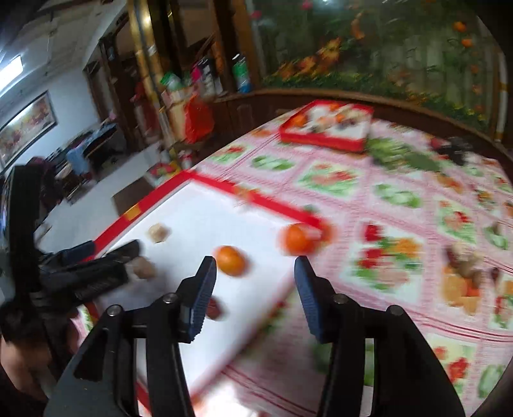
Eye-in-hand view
**How far is the red-rimmed white tray seen at (202, 210) from the orange seen at (230, 261)?**
118 mm

**Width of the orange seen at (230, 261) greater than 20 mm?**
yes

**I'd like the distance from the camera to the red-rimmed white tray seen at (202, 210).**
272 mm

